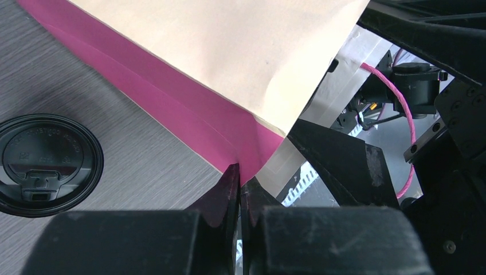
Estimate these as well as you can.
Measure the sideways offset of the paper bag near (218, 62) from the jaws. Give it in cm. Left by 0.7 centimeters.
